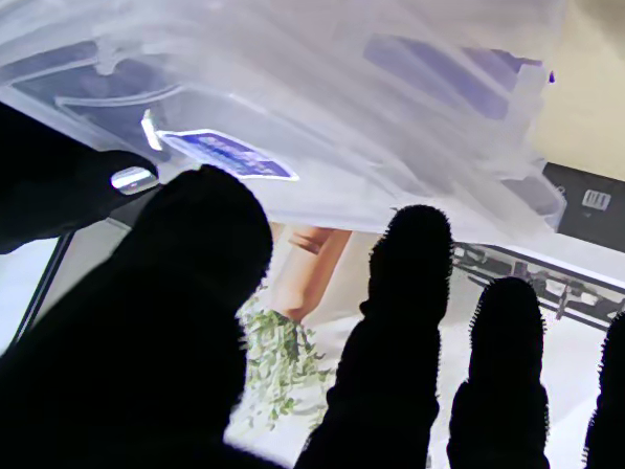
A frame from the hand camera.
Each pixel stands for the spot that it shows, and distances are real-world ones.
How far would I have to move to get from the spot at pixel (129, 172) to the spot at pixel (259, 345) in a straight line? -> approx. 51.6 centimetres
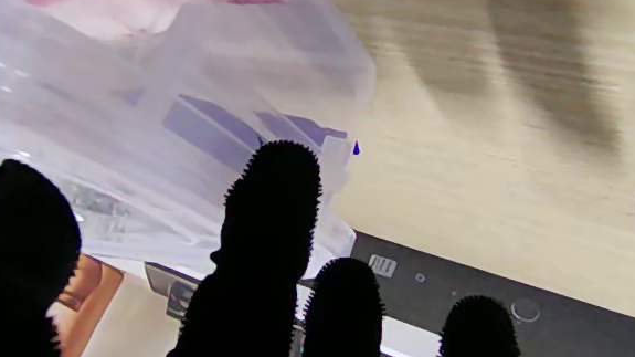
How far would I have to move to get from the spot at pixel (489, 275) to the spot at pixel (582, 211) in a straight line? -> approx. 25.6 centimetres
